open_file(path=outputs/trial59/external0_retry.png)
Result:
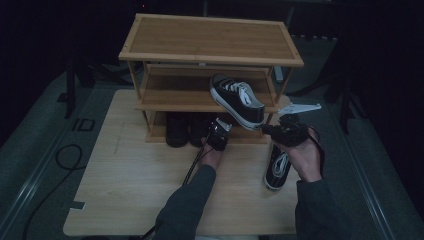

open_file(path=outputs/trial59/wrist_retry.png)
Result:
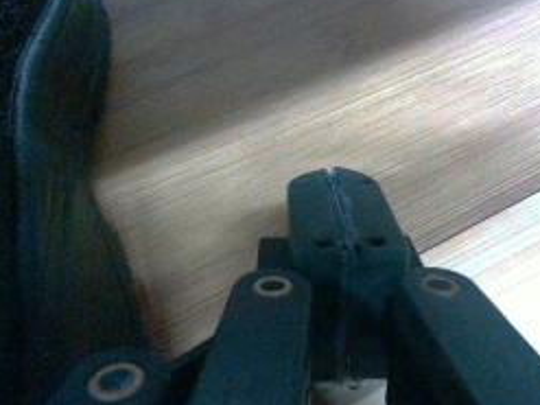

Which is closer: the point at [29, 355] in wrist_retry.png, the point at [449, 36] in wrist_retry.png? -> The point at [29, 355] in wrist_retry.png.
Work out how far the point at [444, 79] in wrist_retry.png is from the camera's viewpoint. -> Approximately 140 mm.
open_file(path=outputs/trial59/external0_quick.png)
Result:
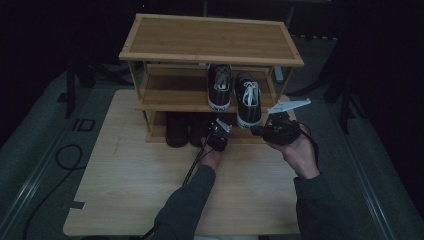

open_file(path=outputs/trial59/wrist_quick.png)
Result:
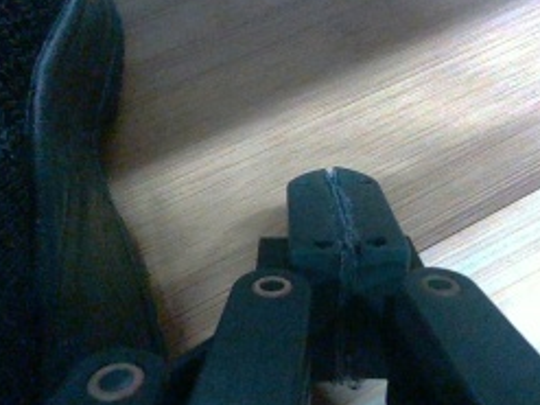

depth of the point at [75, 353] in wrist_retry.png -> Approximately 84 mm.
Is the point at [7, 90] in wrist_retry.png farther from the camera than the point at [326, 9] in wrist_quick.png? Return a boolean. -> False
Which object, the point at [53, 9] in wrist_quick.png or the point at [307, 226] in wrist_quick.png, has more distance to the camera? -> The point at [53, 9] in wrist_quick.png.
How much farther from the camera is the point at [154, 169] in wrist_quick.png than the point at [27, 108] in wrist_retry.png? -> 25 mm.
